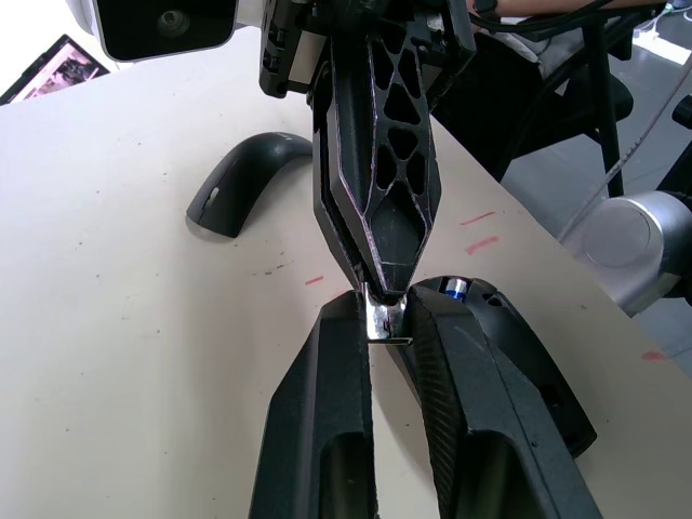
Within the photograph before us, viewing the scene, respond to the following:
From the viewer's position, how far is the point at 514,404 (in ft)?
0.208

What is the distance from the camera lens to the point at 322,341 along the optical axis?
7.6cm

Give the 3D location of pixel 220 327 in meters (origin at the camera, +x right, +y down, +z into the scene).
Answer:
(-0.075, 0.040, 0.252)

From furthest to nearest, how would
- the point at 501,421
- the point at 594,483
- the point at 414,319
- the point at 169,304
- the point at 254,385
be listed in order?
the point at 169,304 > the point at 254,385 > the point at 594,483 > the point at 414,319 > the point at 501,421

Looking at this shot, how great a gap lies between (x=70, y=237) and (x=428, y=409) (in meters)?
0.360

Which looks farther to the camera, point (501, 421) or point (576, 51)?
point (576, 51)

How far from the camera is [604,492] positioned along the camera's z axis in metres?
0.161

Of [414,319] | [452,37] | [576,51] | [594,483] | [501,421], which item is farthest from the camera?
[576,51]

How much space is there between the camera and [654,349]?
191 millimetres

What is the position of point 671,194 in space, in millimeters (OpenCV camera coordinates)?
(288, -58, 368)

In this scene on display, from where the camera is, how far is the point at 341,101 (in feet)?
0.382

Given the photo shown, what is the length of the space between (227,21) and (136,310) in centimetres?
20.0

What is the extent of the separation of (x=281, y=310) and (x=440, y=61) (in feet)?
0.534

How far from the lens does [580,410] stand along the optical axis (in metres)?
0.163

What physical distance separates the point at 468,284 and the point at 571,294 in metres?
0.058

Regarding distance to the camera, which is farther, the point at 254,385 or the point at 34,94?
the point at 34,94

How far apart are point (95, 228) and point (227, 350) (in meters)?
0.189

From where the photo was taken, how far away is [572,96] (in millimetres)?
859

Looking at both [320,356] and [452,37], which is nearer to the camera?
[320,356]

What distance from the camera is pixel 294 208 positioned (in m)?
0.310

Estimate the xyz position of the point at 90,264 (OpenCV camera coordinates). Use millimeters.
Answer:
(-192, 3, 316)

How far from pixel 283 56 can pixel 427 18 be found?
4.6cm

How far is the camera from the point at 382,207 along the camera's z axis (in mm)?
108
